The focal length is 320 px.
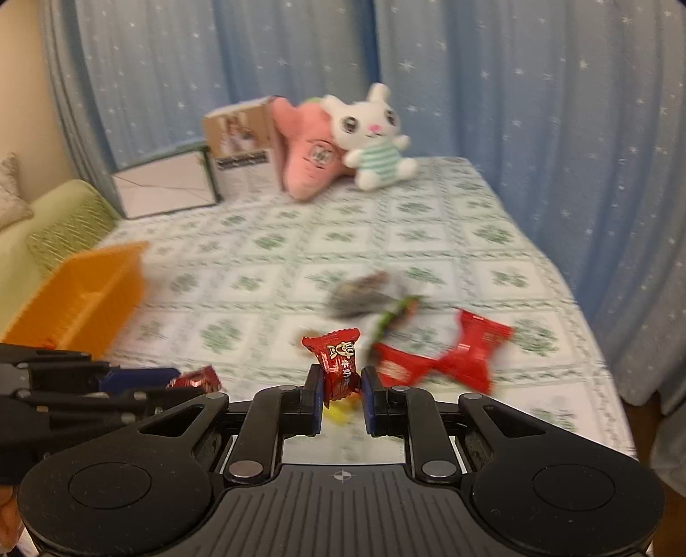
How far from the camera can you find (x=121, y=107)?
1.00 m

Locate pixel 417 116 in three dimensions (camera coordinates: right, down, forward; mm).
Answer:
(166, -363, 663)

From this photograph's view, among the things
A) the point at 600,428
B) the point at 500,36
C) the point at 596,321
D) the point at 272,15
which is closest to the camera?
the point at 600,428

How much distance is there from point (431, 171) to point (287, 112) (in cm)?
29.9

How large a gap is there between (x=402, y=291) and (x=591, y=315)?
3.107ft

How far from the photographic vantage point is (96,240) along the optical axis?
107.5 centimetres

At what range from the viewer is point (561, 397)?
20.9 centimetres

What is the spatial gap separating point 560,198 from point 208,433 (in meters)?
0.86

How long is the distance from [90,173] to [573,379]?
1.86m

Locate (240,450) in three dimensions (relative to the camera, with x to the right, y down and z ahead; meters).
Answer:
(-0.022, 0.036, 0.061)

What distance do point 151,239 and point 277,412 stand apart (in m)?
0.60

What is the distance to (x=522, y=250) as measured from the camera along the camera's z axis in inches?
14.53

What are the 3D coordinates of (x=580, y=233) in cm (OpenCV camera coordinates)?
(59.9, -12.3, 67.4)

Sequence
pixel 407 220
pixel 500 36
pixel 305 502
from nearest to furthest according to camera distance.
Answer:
pixel 305 502
pixel 407 220
pixel 500 36

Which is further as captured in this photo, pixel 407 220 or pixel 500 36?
pixel 500 36

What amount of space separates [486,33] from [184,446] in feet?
2.73

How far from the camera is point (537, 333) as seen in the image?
26.7cm

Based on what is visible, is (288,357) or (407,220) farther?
(407,220)

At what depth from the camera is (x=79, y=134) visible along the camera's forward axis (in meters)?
1.08

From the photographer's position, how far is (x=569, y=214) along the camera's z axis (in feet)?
2.21

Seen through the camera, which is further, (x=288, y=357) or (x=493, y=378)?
(x=288, y=357)

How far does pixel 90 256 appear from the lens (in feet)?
1.33

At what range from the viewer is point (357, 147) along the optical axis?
53.1 cm
